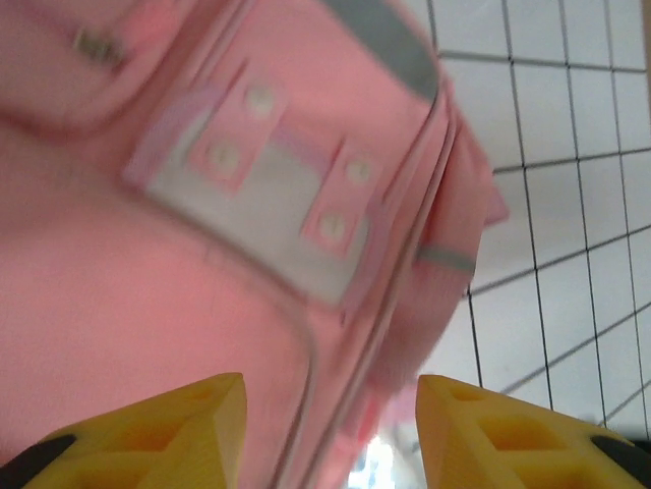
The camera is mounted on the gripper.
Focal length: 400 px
Depth reading at the spot at pixel (209, 233)? No need to be exact. Tell me briefly. Somewhere near 17cm.
Guess how far the spot at pixel (618, 302) is from the lens. No need to be exact. Tell me briefly. 48cm.
how far is it the spot at pixel (618, 302) to the spot at pixel (224, 327)
No need to be exact. Tell me briefly. Close to 51cm.
Report the depth value at the spot at pixel (95, 363). No need to be exact. Tell me briefly. Somewhere near 14cm.
